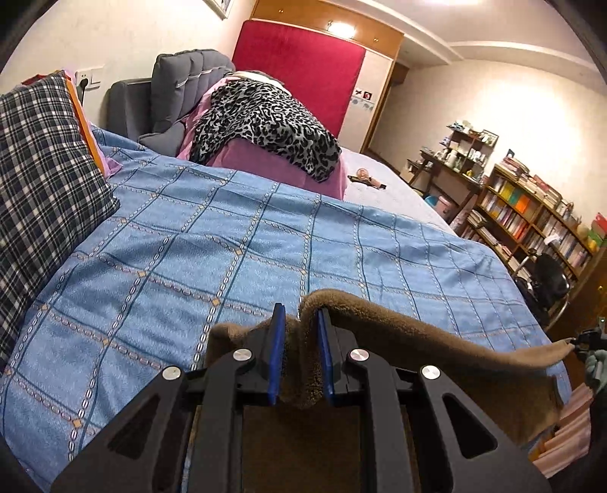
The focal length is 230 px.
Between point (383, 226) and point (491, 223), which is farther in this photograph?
point (491, 223)

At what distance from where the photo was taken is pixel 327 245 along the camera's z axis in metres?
0.55

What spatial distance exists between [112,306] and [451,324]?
0.67 meters

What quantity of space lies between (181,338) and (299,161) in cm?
85.8

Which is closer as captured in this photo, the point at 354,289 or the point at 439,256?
the point at 354,289

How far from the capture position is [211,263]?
0.38m

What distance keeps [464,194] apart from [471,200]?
252mm

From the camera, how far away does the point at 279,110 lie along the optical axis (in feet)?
3.17

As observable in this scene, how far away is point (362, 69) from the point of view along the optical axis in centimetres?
273.1

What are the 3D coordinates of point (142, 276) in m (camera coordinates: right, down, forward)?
(-0.244, 0.039, 0.302)

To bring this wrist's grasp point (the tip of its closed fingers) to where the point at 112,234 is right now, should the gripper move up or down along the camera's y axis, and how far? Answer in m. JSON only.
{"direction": "up", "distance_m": 0.065}

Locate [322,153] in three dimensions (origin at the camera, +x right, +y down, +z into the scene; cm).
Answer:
(9.6, -43.3, 97.4)

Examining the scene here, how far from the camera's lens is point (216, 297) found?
334 mm

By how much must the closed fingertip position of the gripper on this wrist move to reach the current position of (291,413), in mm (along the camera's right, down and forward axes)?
(-7, 91, 21)

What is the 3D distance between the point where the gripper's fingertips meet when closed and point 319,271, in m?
0.34

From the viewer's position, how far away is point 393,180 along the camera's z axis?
6.832 feet

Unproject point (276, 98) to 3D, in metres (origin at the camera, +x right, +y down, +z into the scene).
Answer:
(-0.130, -0.818, 1.058)

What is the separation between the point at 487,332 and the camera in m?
0.46

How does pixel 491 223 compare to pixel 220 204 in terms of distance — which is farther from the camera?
pixel 491 223

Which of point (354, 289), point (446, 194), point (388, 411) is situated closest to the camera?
point (388, 411)

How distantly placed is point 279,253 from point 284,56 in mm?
3311

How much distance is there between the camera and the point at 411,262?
0.62 metres

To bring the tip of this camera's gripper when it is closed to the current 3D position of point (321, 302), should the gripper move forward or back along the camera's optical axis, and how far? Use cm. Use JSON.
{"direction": "back", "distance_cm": 2.6}

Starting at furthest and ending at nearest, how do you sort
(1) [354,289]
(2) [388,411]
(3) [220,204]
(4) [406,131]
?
(4) [406,131], (3) [220,204], (1) [354,289], (2) [388,411]

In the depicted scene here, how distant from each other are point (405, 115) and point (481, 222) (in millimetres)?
3154

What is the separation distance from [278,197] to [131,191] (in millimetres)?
380

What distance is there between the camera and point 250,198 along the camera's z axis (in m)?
0.56
